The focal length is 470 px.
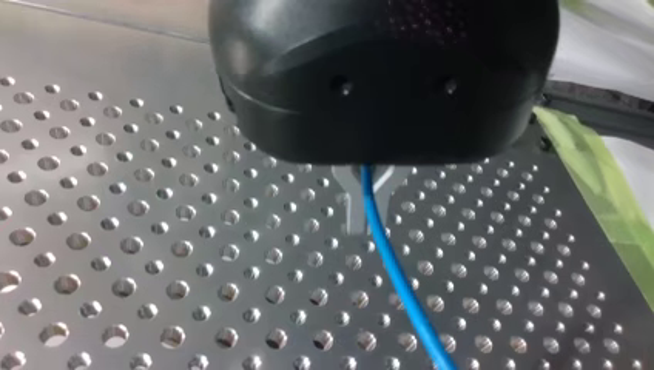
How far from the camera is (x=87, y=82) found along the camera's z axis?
24.9cm

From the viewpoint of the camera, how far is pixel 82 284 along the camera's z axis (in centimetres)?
18.1

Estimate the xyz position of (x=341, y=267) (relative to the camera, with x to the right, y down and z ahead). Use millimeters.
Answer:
(4, 33, 225)

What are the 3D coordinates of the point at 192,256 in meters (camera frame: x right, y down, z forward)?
(-0.061, 0.025, 0.204)

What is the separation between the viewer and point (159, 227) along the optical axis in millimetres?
210

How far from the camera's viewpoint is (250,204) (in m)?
0.235

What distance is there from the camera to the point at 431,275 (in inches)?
9.45

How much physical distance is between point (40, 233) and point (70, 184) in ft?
0.096

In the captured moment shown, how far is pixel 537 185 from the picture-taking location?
319mm

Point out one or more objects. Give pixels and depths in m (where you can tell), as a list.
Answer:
- perforated table (116, 255): 0.193 m
- blue cable (394, 261)

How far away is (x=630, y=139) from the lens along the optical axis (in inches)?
16.39

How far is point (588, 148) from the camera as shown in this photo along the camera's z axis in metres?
0.362

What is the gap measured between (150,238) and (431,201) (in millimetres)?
155

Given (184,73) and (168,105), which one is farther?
(184,73)

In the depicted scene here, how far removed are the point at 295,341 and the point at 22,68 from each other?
0.197 metres

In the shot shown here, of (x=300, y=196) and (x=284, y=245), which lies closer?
(x=284, y=245)

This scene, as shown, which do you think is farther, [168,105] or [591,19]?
[591,19]

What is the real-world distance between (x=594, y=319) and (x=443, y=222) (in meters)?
0.096
